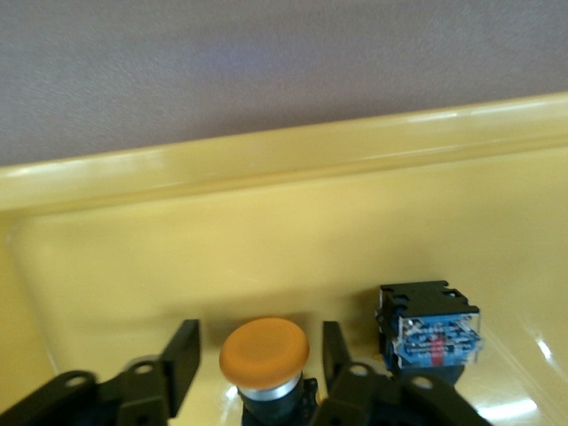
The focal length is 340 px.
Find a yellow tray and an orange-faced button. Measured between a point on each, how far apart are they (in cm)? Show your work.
Yellow tray: pixel (288, 222), depth ≈ 15.1 cm
Orange-faced button: pixel (264, 352), depth ≈ 14.3 cm
Gap in the image plane ≈ 5.5 cm
Depth gap = 15.1 - 14.3 = 0.8 cm
Straight-line distance = sqrt(gap in the image plane^2 + depth gap^2) = sqrt(5.5^2 + 0.8^2) = 5.6 cm
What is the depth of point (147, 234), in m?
0.149
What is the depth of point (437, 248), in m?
0.159
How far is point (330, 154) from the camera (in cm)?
11.7
